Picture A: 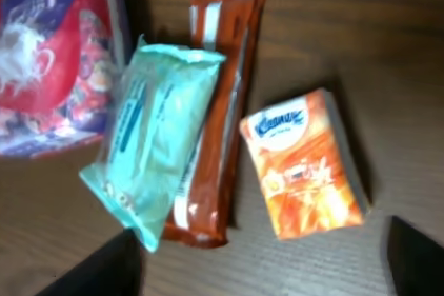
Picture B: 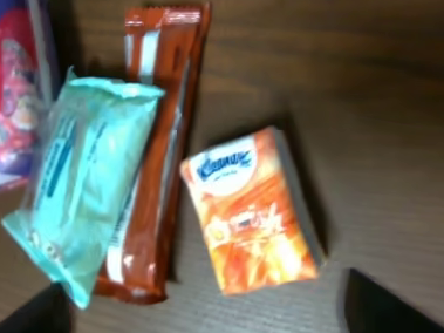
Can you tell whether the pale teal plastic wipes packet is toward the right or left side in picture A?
left
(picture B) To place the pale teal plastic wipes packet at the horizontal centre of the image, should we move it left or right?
right
